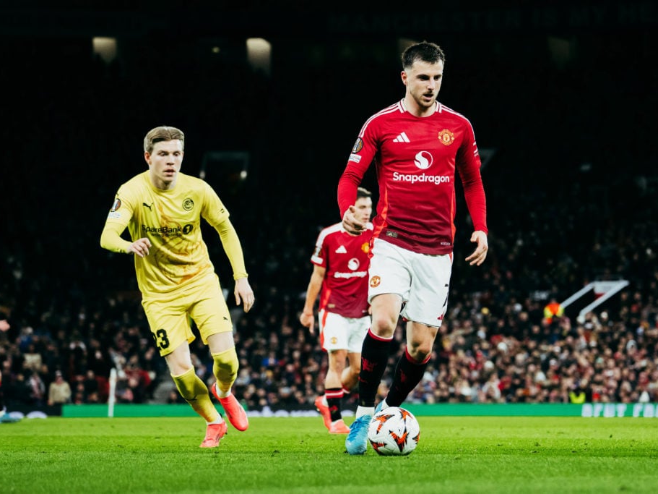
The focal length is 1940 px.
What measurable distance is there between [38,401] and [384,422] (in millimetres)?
32406

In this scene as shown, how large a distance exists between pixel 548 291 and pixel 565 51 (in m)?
19.8

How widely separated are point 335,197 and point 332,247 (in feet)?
138

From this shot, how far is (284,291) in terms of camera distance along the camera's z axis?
197 ft

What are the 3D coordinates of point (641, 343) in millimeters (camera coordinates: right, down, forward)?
(7978, 2475, 49684)

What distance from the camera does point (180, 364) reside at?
17.7 m

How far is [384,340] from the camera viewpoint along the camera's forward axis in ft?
49.6

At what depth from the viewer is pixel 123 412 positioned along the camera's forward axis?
4497 centimetres

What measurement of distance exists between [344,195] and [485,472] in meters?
3.35

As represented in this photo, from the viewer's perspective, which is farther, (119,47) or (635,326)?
(119,47)

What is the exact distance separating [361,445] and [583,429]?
1309cm

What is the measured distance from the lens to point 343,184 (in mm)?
15032

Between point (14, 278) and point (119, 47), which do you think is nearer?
point (14, 278)

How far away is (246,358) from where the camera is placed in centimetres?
5270

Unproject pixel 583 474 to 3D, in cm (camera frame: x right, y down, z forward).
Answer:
(157, 140, 1199)

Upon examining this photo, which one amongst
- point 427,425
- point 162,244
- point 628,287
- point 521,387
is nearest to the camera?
point 162,244

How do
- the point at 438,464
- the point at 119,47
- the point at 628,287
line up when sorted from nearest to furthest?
the point at 438,464, the point at 628,287, the point at 119,47

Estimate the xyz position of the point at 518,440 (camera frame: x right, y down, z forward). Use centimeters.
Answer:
(203, 207, 2080)

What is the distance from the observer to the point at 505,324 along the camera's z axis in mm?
53099

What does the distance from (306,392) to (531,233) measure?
15.4 metres

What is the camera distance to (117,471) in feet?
42.4

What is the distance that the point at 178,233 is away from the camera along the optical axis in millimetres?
17694

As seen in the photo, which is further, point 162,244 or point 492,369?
point 492,369
